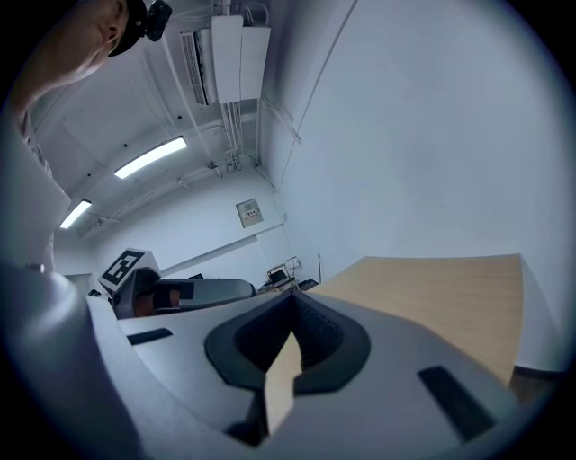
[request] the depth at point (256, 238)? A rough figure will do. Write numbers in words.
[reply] Two hundred eighty centimetres.
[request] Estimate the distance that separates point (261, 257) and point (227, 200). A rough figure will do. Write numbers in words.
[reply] One hundred forty-one centimetres.
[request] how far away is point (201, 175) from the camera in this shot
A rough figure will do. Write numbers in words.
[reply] Two hundred fifty-two centimetres.
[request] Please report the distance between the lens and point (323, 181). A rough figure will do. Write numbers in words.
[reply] One hundred twenty-one centimetres.
